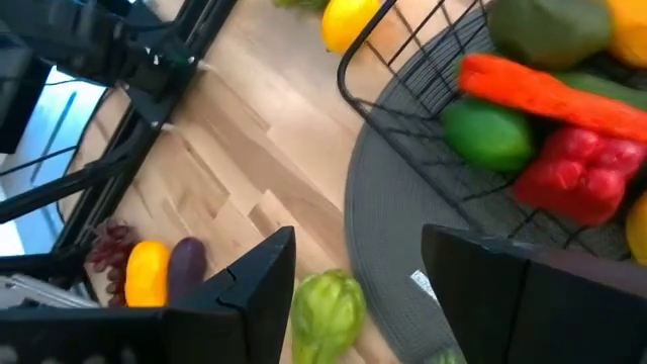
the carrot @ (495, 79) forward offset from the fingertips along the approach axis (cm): 13.3
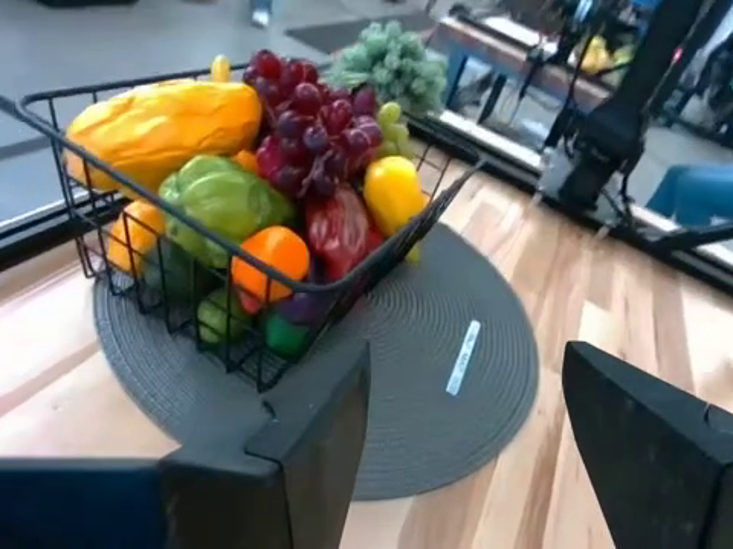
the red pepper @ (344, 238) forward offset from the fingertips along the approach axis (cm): 20.0
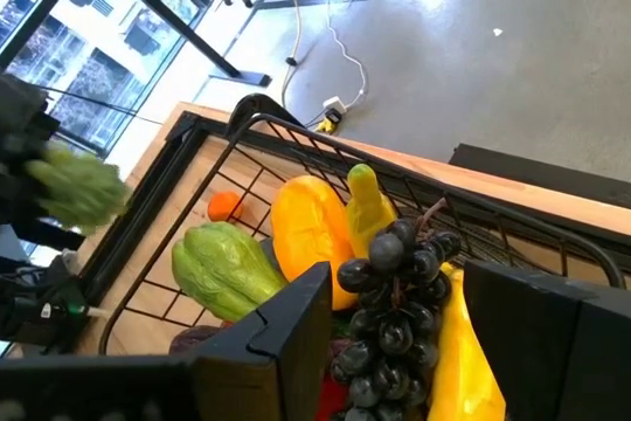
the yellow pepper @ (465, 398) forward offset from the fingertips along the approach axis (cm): 4.4
